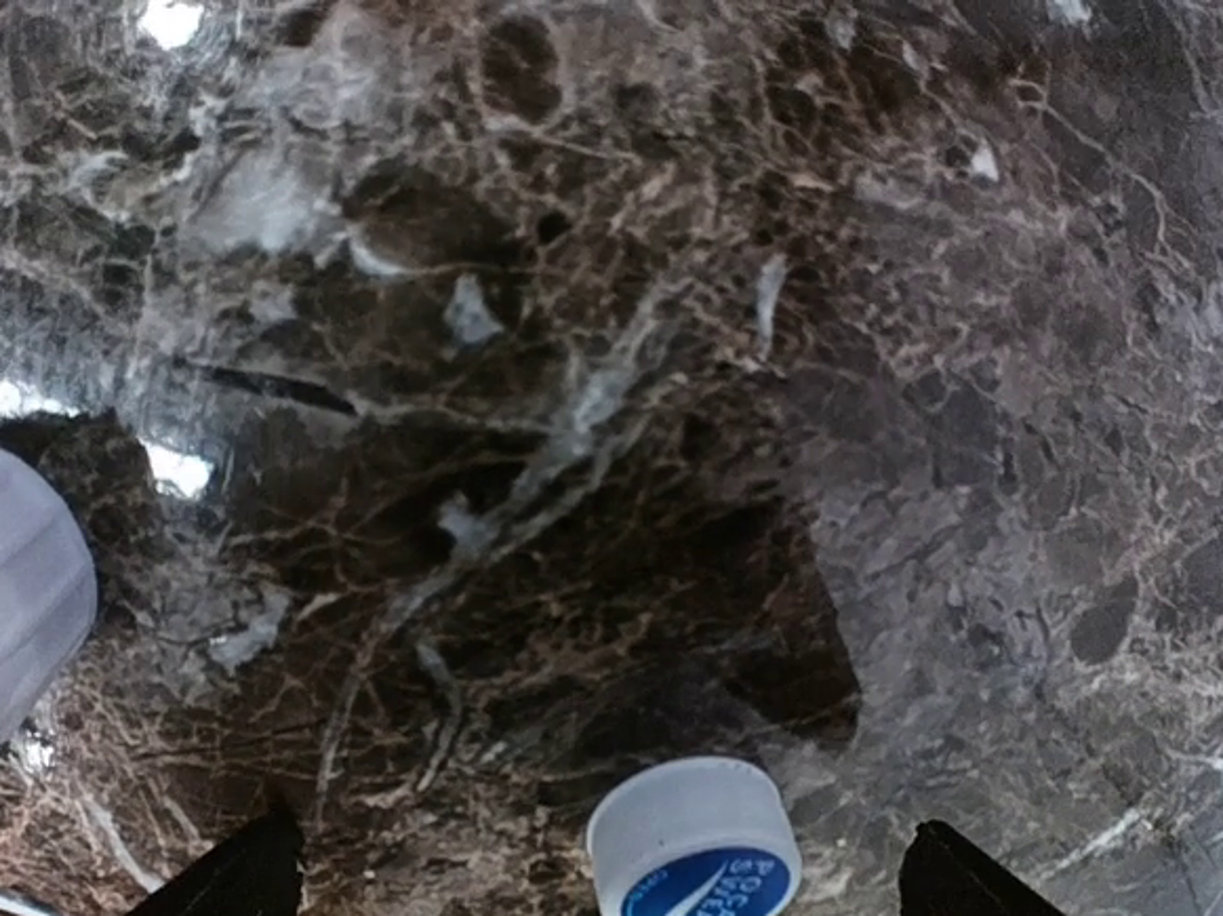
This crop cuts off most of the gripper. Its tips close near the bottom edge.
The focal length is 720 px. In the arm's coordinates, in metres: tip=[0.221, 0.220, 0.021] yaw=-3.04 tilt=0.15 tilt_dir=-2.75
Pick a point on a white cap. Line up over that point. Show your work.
White cap: pixel (693, 853)
Where the gripper would land: (599, 873)
Offset right in the image ≈ 0.012 m
Offset up in the image ≈ 0.008 m
Image right, in the arm's axes = (cos(yaw), sin(yaw)) = (cos(-3.04), sin(-3.04)) = (-0.995, -0.101)
Image up, in the arm's axes = (-sin(yaw), cos(yaw)) = (0.101, -0.995)
Move = offset right * image right + offset up * image up = 0.012 * (-0.995, -0.101) + 0.008 * (0.101, -0.995) = (-0.011, -0.009) m
Target = tip + move = (0.221, 0.220) + (-0.011, -0.009) = (0.210, 0.211) m
Distance to move = sqrt((-0.011)^2 + (-0.009)^2) = 0.014 m
Lined up already (within 0.02 m)? 0.014 < 0.02, so yes
